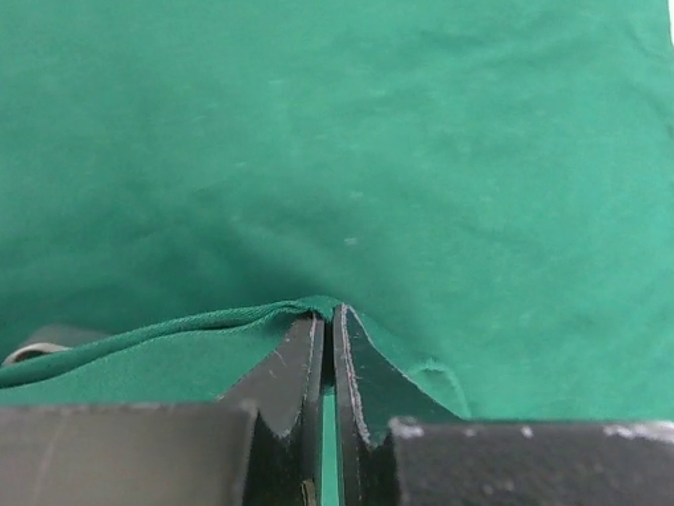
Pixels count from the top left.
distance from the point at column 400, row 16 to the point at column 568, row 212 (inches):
6
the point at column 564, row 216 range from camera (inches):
12
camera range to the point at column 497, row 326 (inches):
12
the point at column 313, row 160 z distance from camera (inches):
10
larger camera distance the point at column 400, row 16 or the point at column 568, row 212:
point at column 568, row 212
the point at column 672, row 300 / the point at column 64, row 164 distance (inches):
14
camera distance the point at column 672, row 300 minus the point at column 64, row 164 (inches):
4
